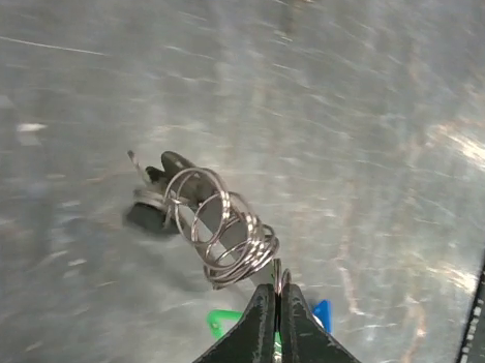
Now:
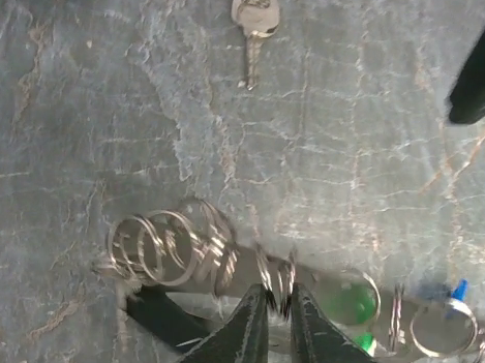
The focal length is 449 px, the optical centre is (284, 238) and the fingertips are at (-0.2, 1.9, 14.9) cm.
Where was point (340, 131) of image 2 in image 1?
[344, 92]
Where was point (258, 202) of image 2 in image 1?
[270, 126]
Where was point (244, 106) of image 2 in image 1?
[278, 50]
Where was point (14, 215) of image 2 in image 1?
[89, 85]
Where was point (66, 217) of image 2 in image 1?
[126, 98]
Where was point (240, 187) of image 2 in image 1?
[260, 113]
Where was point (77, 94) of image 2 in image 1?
[154, 3]
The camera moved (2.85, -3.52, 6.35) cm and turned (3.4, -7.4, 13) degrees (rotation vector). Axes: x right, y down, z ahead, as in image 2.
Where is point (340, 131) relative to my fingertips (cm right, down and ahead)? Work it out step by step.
Match in image 1: (344, 92)
Lens distortion: small
Corrected for the turn = (344, 92) rotated by (-3.4, 7.4, -13) degrees = (370, 102)
Disparity in x = 370 - 340 = 30 px
Pixels from centre = 370 - 284 = 86 px
Depth = (focal length * move right - pixels from centre * move ahead) / disparity = (449 * 2.85 - 86 * 6.35) / 30 = (1279.65 - 546.1) / 30 = 733.55 / 30 = 24.5 cm
Right of the camera = (x - centre x) * depth / focal length = (340 - 284) * 24.5 / 449 = 3.1 cm
Down from the camera = (y - centre y) * depth / focal length = (131 - 238) * 24.5 / 449 = -5.8 cm
Offset = (right, down, depth) - fingertips = (3.1, -5.8, 24.5) - (-0.2, 1.9, 14.9) = (3.3, -7.7, 9.6) cm
Between the fingers? no
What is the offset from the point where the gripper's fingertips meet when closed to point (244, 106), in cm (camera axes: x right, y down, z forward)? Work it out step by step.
Match in image 1: (278, 50)
Lens distortion: small
Corrected for the turn = (278, 50) rotated by (-3.4, 7.4, -13) degrees = (297, 80)
Disparity in x = 297 - 244 = 53 px
Pixels from centre = 297 - 284 = 13 px
Depth = (focal length * move right - pixels from centre * move ahead) / disparity = (449 * 2.85 - 13 * 6.35) / 53 = (1279.65 - 82.55) / 53 = 1197.1 / 53 = 22.6 cm
Right of the camera = (x - centre x) * depth / focal length = (244 - 284) * 22.6 / 449 = -2.0 cm
Down from the camera = (y - centre y) * depth / focal length = (106 - 238) * 22.6 / 449 = -6.6 cm
Offset = (right, down, depth) - fingertips = (-2.0, -6.6, 22.6) - (-0.2, 1.9, 14.9) = (-1.8, -8.5, 7.7) cm
Between the fingers? no
